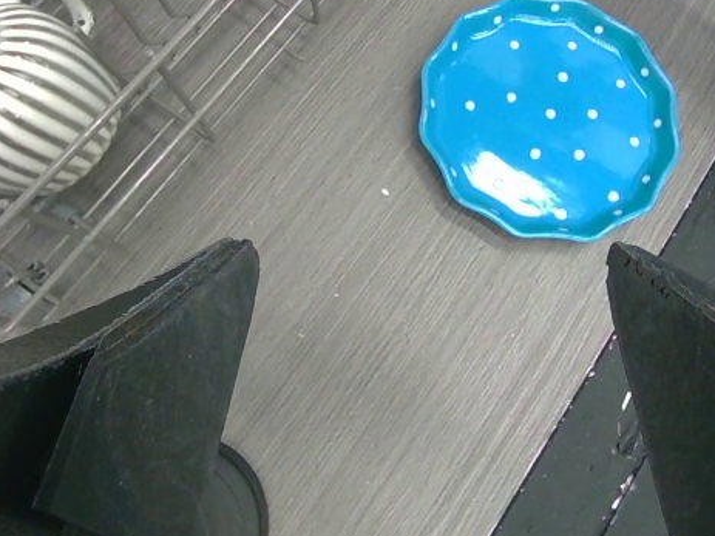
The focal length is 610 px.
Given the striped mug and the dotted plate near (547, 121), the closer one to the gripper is the striped mug.
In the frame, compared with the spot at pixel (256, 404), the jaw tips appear higher.
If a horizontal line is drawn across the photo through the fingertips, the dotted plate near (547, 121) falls above it.
